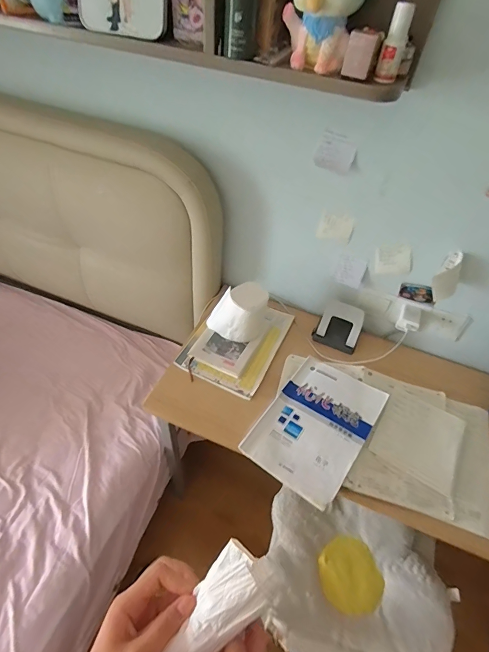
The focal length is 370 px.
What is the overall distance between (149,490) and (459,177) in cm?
106.5

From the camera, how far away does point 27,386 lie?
3.752 ft

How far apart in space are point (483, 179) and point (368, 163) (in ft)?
0.743

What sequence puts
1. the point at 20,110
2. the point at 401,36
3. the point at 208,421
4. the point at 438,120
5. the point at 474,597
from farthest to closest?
the point at 474,597
the point at 20,110
the point at 208,421
the point at 438,120
the point at 401,36

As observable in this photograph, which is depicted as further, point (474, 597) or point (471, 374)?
point (474, 597)

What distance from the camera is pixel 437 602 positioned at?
863 mm

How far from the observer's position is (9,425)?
104.6 centimetres

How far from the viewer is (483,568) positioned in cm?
131.7

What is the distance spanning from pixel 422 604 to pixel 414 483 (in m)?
0.347

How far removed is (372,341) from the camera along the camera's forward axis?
1022 mm

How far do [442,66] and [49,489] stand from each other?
1253 mm

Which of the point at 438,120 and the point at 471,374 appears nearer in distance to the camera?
the point at 438,120

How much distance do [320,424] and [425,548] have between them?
0.514m

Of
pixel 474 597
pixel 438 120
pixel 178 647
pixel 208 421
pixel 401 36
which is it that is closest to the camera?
pixel 178 647

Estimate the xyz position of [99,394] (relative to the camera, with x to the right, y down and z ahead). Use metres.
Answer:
(-0.443, 0.209, 1.130)

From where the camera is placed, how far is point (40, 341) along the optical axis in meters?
1.280

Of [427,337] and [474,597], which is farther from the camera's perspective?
[474,597]

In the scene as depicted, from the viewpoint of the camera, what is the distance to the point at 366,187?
0.795m

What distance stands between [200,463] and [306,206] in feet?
3.363

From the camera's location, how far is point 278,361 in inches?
37.10

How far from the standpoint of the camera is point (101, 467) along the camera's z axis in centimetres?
99.4

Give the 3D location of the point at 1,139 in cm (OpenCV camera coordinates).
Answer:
(-78.4, -60.1, 119.4)

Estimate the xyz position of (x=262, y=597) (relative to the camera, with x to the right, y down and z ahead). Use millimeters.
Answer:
(15, 224, 306)
